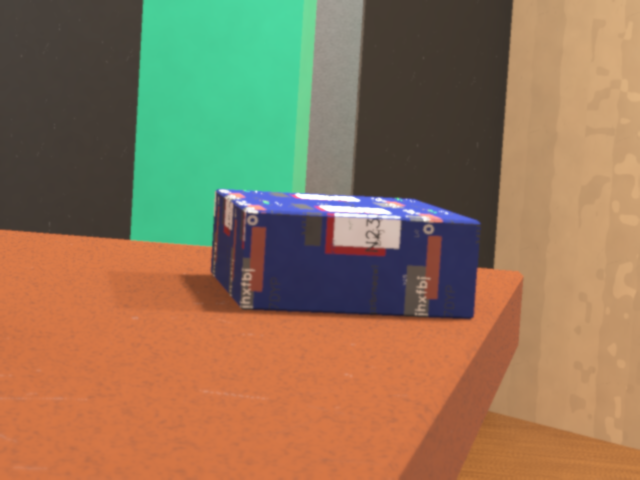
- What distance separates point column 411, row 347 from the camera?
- Relative to the camera, point column 411, row 347 sits at a depth of 43.2 centimetres.
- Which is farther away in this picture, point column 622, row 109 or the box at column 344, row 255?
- Between point column 622, row 109 and the box at column 344, row 255, the object deeper in the scene is point column 622, row 109.
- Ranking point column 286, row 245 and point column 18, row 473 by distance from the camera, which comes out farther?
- Of point column 286, row 245 and point column 18, row 473, the one with the larger depth is point column 286, row 245.
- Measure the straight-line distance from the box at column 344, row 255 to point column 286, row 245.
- A straight line from the box at column 344, row 255 to point column 286, row 245 would be 1.7 centimetres long.
